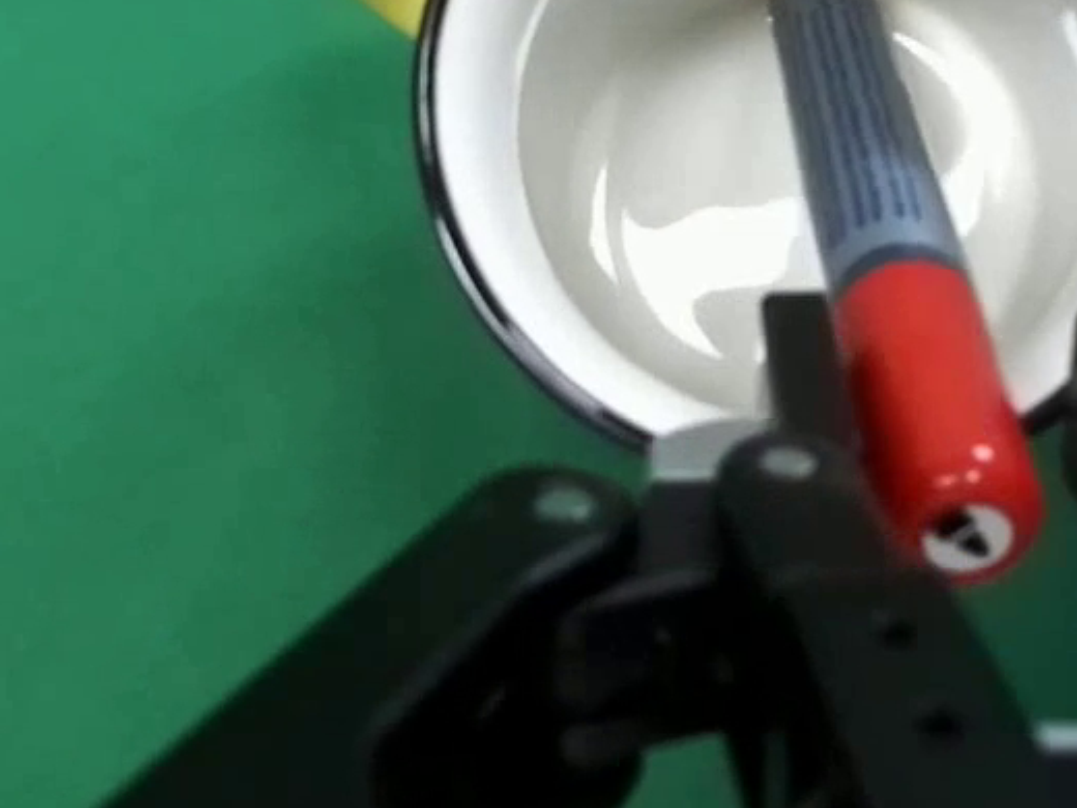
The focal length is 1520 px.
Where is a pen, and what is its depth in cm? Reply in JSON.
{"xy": [891, 228], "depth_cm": 17.1}
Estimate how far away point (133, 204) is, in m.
0.27
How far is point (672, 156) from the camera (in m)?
0.22
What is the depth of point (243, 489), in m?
0.26
